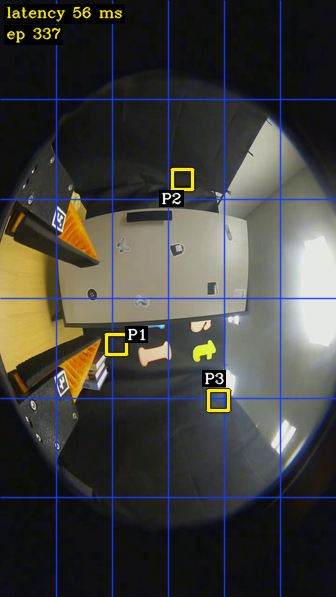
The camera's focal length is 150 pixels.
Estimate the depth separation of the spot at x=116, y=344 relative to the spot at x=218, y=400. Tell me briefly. 9.7 inches farther.
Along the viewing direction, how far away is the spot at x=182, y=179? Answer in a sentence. That's 38.4 inches.
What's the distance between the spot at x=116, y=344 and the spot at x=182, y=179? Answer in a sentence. It's about 59.2 inches.
